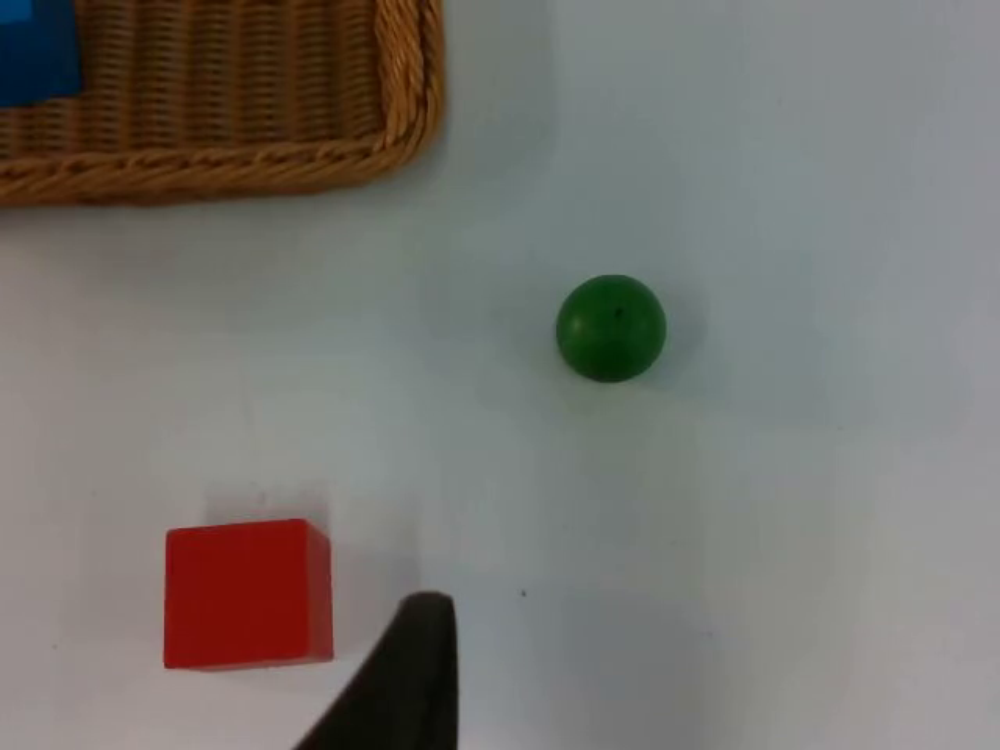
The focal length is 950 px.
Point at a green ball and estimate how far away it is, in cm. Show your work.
Pixel: (610, 328)
Edge pixels: (555, 328), (666, 328)
Span in the image = 666 − 555 = 111 px
True span ≈ 4.4 cm
Distance = focal length × true span ÷ span in the image = 950 × 4.4 ÷ 111 = 37.7 cm
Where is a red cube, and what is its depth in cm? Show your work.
Pixel: (247, 594)
Edge pixels: (165, 596), (332, 592)
Span in the image = √((332 − 165)² + (596 − 592)²) = 167 px
True span ≈ 6.2 cm
Distance = focal length × true span ÷ span in the image = 950 × 6.2 ÷ 167 = 35.3 cm
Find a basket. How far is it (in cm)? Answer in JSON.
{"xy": [236, 164], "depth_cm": 37.0}
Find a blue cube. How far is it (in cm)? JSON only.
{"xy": [35, 47], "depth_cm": 39.4}
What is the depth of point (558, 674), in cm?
36.7
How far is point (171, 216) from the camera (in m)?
0.431
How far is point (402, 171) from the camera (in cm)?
43.6
